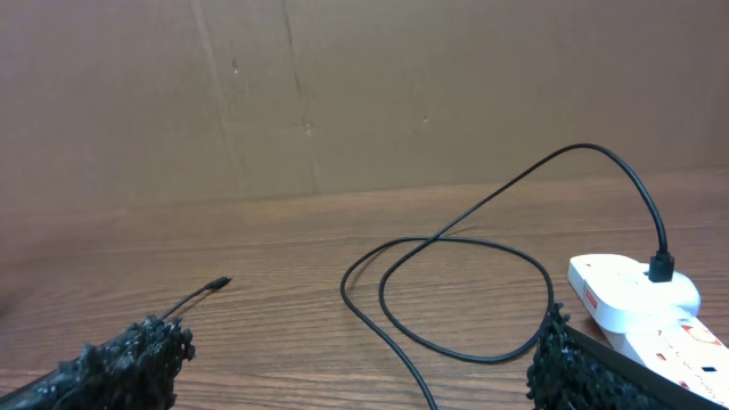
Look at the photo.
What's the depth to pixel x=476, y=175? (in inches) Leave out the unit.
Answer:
24.2
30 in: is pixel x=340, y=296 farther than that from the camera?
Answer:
no
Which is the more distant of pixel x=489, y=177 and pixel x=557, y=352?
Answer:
pixel x=489, y=177
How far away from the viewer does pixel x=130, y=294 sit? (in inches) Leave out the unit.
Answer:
17.8
